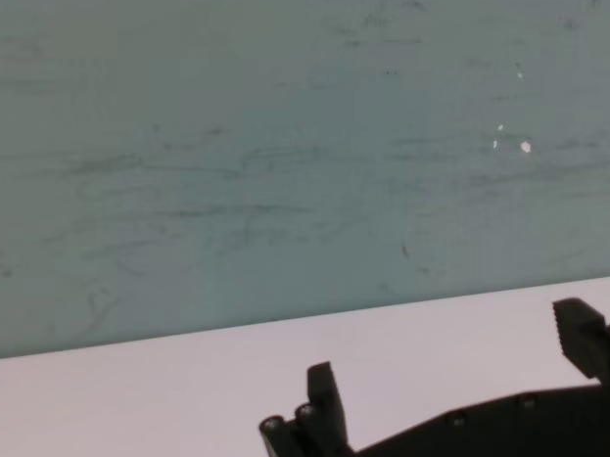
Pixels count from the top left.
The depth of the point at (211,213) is 0.472 metres.
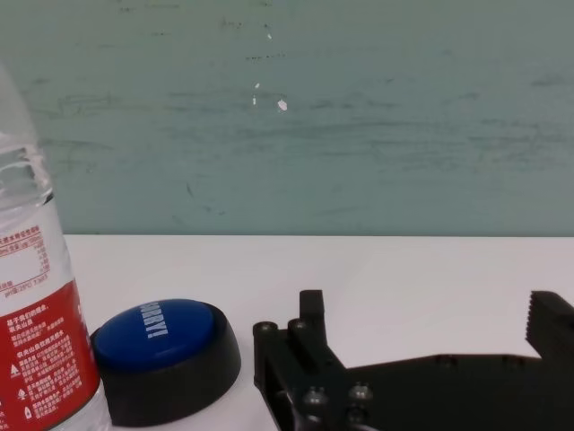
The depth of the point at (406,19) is 0.434 metres.
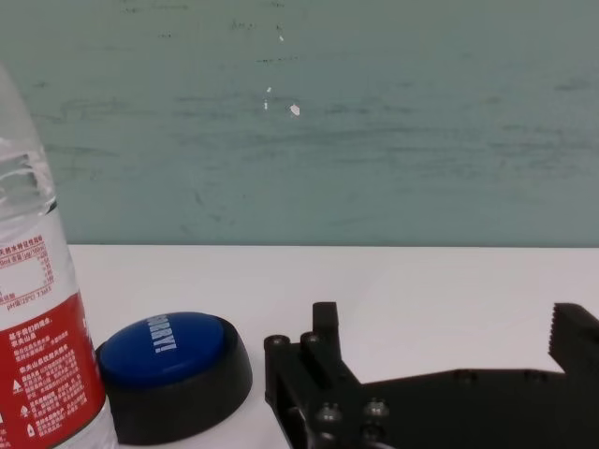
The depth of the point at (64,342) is 0.224 metres.
